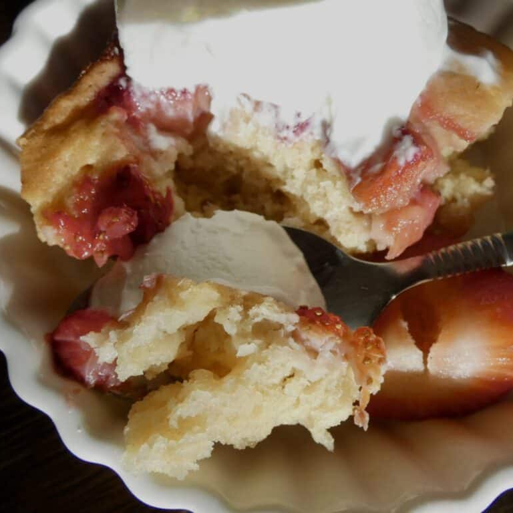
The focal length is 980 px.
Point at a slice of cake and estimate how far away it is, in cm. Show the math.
Location: (251, 158)
Endpoints: (22, 178), (491, 131)
Span in pixels = sqrt((491 - 22)^2 + (178 - 131)^2) = 471 px
Physical span: about 8.6 cm
Depth = focal length * physical span / span in pixels = 980 * 8.6 / 471 = 17.9 cm
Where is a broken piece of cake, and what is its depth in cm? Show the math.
Location: (226, 371)
Endpoints: (65, 363), (380, 373)
Span in pixels = sqrt((380 - 65)^2 + (373 - 363)^2) = 315 px
Physical span: about 5.2 cm
Depth = focal length * physical span / span in pixels = 980 * 5.2 / 315 = 16.2 cm
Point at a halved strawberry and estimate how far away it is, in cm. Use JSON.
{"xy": [457, 346], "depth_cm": 17.6}
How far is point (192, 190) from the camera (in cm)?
18.8
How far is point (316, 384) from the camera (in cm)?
16.2
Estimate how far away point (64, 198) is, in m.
0.17
